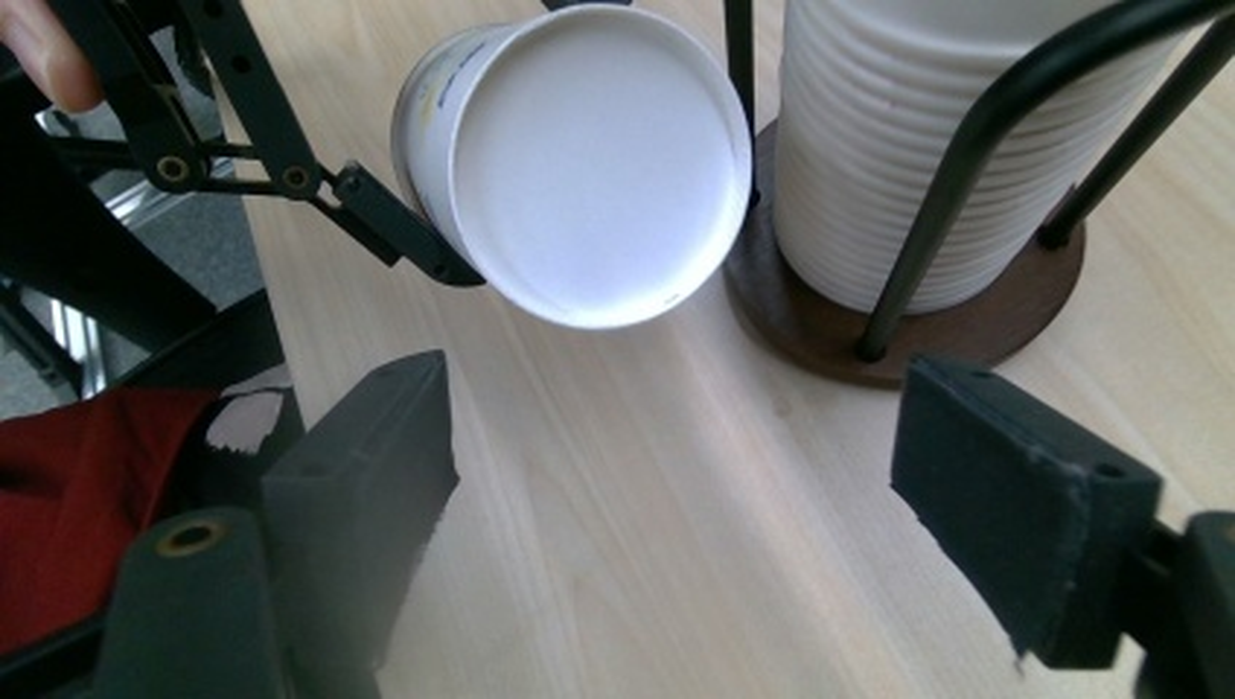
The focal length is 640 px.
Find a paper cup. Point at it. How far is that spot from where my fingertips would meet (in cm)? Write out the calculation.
Where the fingertips would meet: pixel (666, 385), depth ≈ 11.2 cm
Paper cup: pixel (572, 141), depth ≈ 10.6 cm
Ahead = object depth - fingertip depth = 10.6 - 11.2 = -0.6 cm
Right of the fingertips ≈ -1.6 cm
Down from the fingertips ≈ -4.1 cm
Straight-line distance = sqrt(ahead^2 + right^2 + down^2) = sqrt((-0.6)^2 + (-1.6)^2 + (-4.1)^2) = 4.4 cm
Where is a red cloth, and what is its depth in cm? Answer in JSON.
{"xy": [88, 455], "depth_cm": 27.3}
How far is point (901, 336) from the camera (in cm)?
18.4
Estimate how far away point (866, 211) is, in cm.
14.4
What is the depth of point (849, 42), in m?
0.110
